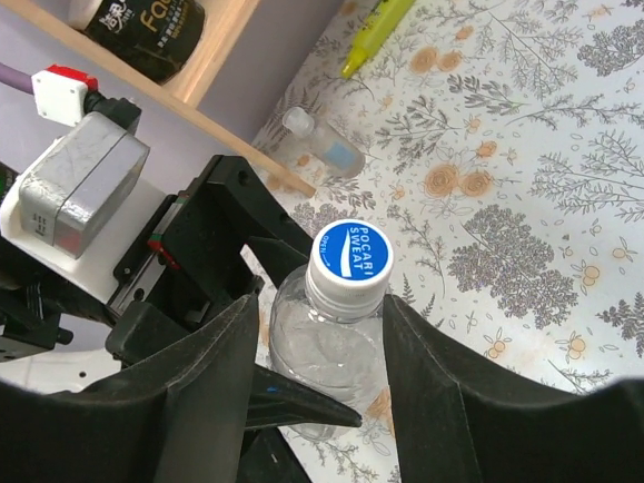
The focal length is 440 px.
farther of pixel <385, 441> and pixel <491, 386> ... Pixel <385, 441>.
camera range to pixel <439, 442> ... 0.074m.
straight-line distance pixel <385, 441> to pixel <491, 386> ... 0.379m.
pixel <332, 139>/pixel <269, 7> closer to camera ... Pixel <332, 139>.
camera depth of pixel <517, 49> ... 0.469m.
